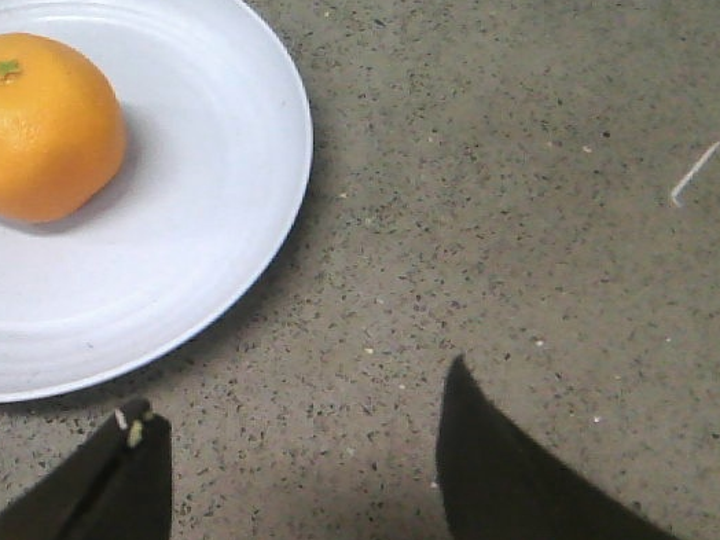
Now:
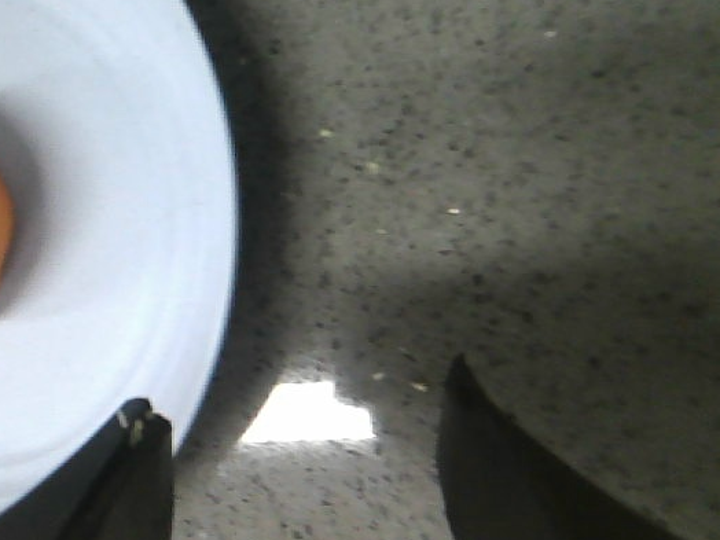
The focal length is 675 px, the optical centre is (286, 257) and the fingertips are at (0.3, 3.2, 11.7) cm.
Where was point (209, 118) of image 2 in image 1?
[283, 159]
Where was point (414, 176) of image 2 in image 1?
[392, 233]
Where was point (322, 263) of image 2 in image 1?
[321, 265]
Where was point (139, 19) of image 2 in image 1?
[252, 94]
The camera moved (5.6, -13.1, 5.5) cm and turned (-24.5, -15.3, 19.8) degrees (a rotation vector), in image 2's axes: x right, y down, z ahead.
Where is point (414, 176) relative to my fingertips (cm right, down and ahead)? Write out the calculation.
Match in image 1: (392, 233)
Lens distortion: small
Without the rotation = (392, 233) rotated by (24.5, 15.3, -19.8) degrees = (542, -173)
Parallax in y = -173 - 176 = -349 px
Pixels from centre = -173 - 257 = -430 px
Depth = (focal length * move down - pixels from centre * move ahead) / parallax = (675 * (-13.1) - (-430) * 5.5) / (-349) = (-8842.5 - (-2365)) / (-349) = -6477.5 / (-349) = 18.6 cm
Right of the camera = (x - centre x) * depth / focal length = (414 - 286) * 18.6 / 675 = 3.5 cm
Down from the camera = (y - centre y) * depth / focal length = (176 - 257) * 18.6 / 675 = -2.2 cm
Offset = (right, down, depth) - fingertips = (3.5, -2.2, 18.6) - (0.3, 3.2, 11.7) = (3.2, -5.4, 6.9) cm
Would closing now pinch that exact spot? no
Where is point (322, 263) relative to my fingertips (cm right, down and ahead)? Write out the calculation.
Match in image 1: (321, 265)
Lens distortion: small
Without the rotation = (321, 265) rotated by (24.5, 15.3, -19.8) degrees = (466, -94)
Parallax in y = -94 - 263 = -357 px
Pixels from centre = -94 - 257 = -351 px
Depth = (focal length * move down - pixels from centre * move ahead) / parallax = (675 * (-13.1) - (-351) * 5.5) / (-357) = (-8842.5 - (-1930.5)) / (-357) = -6912 / (-357) = 19.4 cm
Right of the camera = (x - centre x) * depth / focal length = (322 - 286) * 19.4 / 675 = 1.0 cm
Down from the camera = (y - centre y) * depth / focal length = (263 - 257) * 19.4 / 675 = 0.2 cm
Offset = (right, down, depth) - fingertips = (1.0, 0.2, 19.4) - (0.3, 3.2, 11.7) = (0.7, -3.0, 7.7) cm
Would closing now pinch that exact spot? no
